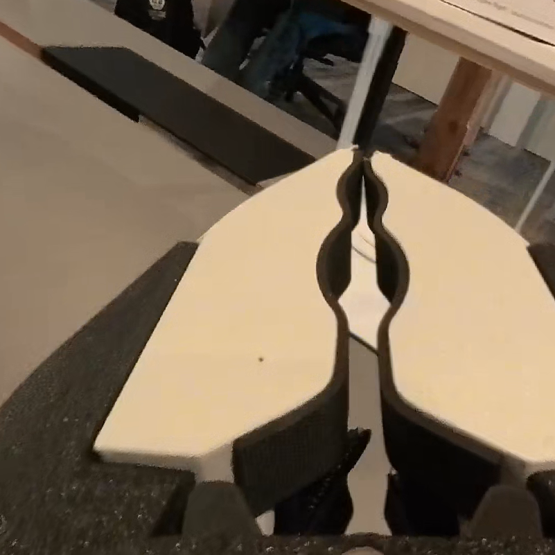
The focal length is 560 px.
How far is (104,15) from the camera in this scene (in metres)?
0.655

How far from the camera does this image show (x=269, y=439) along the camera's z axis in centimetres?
6.9

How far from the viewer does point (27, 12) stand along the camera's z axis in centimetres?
58.0

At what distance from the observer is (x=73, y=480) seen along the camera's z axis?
0.068 meters

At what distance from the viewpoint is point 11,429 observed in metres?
0.074

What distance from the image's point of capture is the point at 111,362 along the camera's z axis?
0.080m
